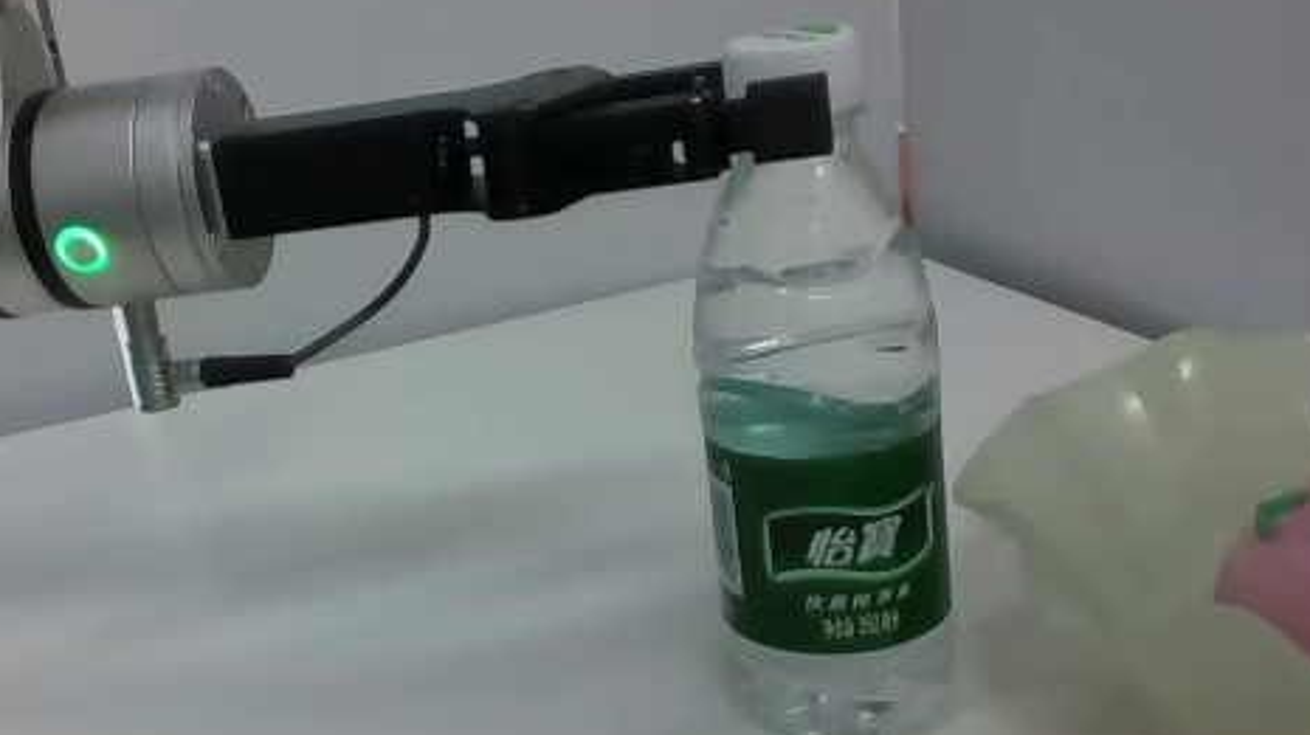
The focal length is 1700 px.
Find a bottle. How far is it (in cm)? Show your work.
Position in the image: (815, 328)
Endpoints: (699, 392), (938, 378)
Size in pixels = √((938 - 699)² + (392 - 378)²) = 239 px
Physical size ≈ 5.7 cm
Distance = focal length × physical size / size in pixels = 1700 × 5.7 / 239 = 40.5 cm
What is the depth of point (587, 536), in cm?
58.5
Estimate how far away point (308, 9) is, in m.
0.771
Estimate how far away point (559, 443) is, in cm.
67.4
